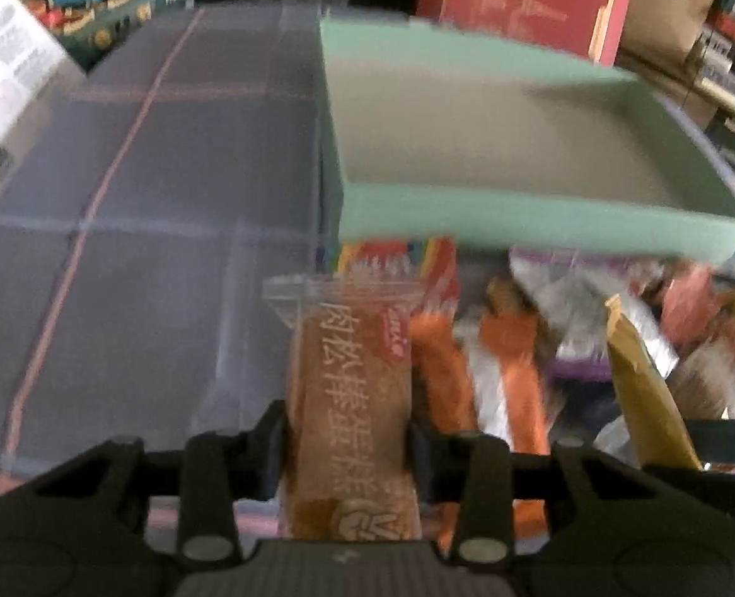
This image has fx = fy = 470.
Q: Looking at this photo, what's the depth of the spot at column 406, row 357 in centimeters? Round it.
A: about 14 cm
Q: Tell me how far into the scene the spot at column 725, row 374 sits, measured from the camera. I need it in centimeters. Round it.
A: about 22 cm
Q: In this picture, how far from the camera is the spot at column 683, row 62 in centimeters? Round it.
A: about 70 cm
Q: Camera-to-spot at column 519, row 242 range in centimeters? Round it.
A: about 30 cm
